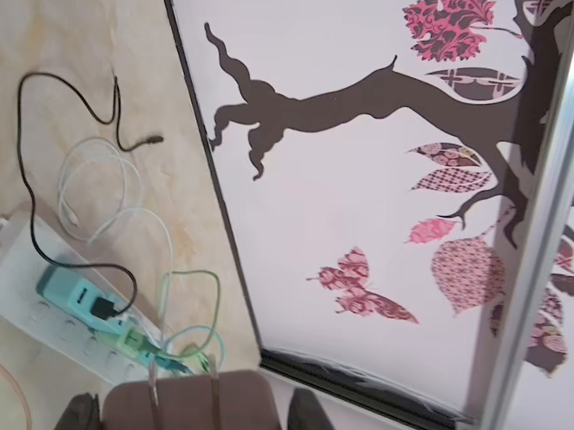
The camera depth at the point at (236, 5) is 518 millimetres.
The distance from the camera to the point at (29, 275) is 328 millimetres.
Measured from the camera, the farther of the point at (500, 345) and the point at (401, 57) is the point at (500, 345).
Measured from the camera, the point at (203, 82) is 604 millimetres away.
